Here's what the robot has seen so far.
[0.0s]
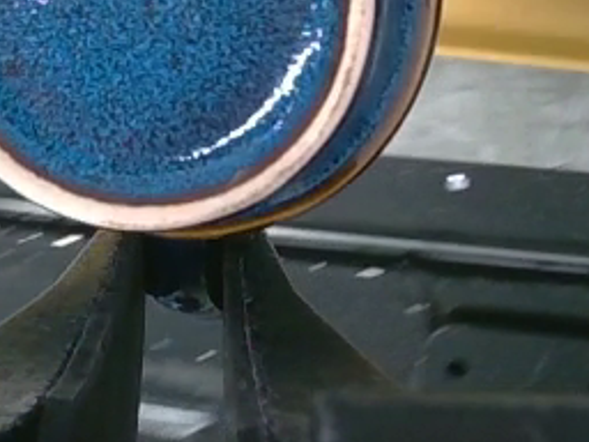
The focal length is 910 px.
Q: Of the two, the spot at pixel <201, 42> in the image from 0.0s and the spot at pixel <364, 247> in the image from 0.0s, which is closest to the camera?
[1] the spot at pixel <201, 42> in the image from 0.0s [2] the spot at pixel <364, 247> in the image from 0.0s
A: [1] the spot at pixel <201, 42> in the image from 0.0s
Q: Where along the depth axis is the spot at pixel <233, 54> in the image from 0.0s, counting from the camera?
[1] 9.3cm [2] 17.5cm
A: [1] 9.3cm
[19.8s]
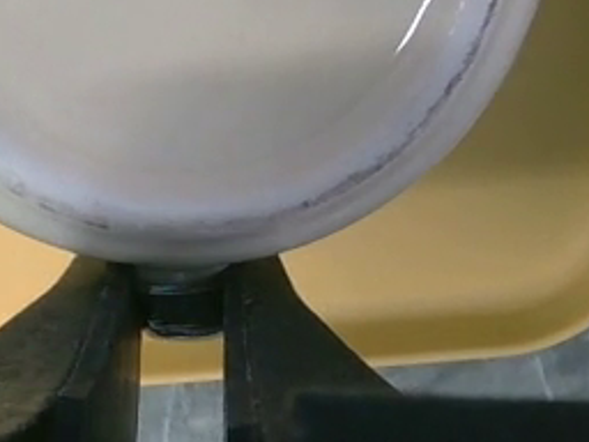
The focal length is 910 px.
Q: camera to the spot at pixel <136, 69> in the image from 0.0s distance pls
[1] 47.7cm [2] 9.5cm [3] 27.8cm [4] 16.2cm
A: [2] 9.5cm
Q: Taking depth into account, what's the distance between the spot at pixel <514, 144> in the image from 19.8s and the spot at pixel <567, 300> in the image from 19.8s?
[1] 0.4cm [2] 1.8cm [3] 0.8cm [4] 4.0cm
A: [4] 4.0cm
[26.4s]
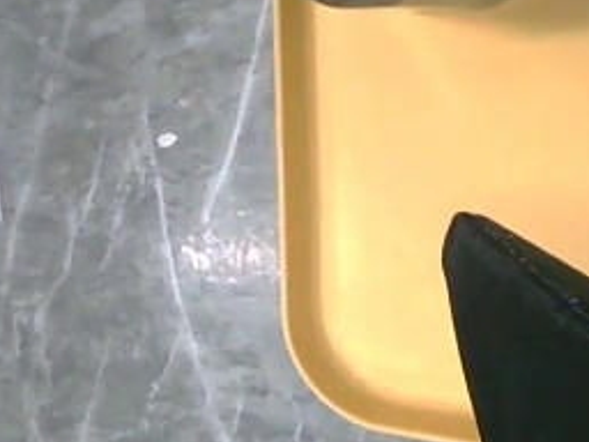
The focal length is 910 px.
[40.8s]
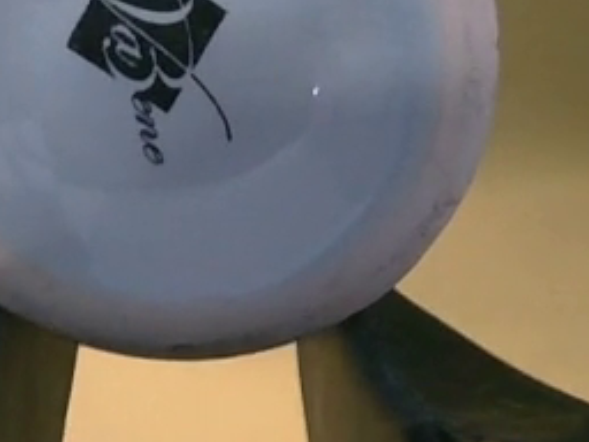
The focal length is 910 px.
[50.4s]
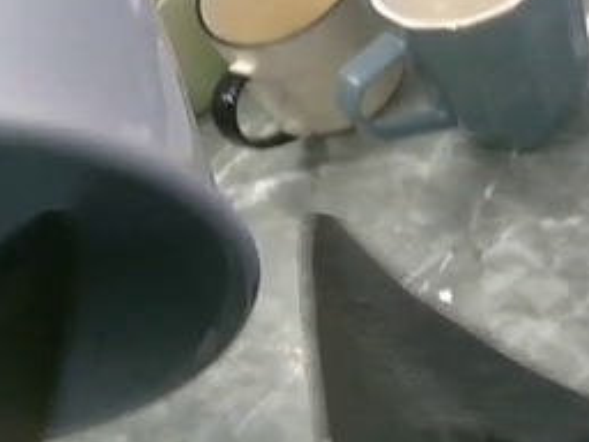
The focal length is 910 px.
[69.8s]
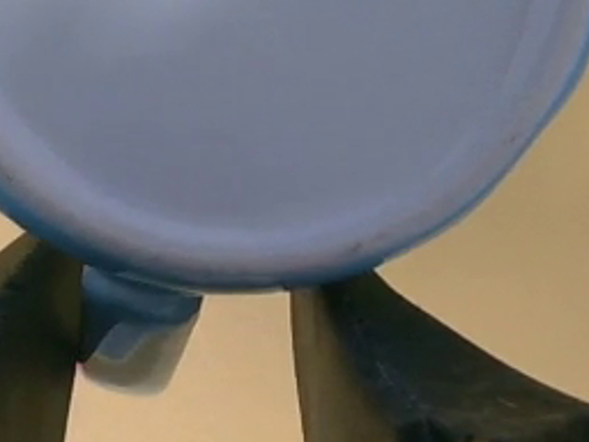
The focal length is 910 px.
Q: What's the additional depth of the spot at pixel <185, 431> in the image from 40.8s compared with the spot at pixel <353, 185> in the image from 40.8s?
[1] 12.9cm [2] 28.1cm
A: [1] 12.9cm
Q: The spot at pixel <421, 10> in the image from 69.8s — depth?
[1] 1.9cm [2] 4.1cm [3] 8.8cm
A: [3] 8.8cm
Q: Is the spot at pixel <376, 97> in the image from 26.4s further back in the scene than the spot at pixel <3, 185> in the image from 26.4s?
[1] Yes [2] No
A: [2] No
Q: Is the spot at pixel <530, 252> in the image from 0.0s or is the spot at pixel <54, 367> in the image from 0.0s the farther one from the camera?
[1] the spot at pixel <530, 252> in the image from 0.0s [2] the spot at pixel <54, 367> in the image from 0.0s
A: [1] the spot at pixel <530, 252> in the image from 0.0s
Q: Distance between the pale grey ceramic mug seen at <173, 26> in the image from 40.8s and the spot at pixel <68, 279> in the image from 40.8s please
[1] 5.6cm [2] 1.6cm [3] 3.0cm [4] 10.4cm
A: [3] 3.0cm
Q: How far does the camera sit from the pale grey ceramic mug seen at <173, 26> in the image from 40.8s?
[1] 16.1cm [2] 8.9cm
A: [2] 8.9cm
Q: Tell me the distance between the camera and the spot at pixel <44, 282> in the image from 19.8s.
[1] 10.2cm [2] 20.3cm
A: [2] 20.3cm
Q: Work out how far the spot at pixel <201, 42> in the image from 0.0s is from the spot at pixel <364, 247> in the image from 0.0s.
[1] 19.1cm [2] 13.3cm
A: [1] 19.1cm
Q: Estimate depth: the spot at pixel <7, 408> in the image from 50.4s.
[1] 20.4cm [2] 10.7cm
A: [2] 10.7cm
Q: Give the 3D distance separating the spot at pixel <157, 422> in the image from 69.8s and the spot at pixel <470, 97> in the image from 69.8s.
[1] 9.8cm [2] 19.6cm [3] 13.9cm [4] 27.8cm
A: [3] 13.9cm
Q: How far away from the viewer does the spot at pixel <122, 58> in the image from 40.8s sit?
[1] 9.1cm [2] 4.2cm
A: [1] 9.1cm
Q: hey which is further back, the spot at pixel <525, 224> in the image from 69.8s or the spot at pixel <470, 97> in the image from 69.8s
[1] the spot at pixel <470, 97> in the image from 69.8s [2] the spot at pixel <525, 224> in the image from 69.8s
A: [2] the spot at pixel <525, 224> in the image from 69.8s
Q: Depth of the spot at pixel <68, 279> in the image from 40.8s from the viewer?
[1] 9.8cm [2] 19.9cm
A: [1] 9.8cm
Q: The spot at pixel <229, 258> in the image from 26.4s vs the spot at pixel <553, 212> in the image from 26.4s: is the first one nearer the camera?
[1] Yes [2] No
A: [2] No
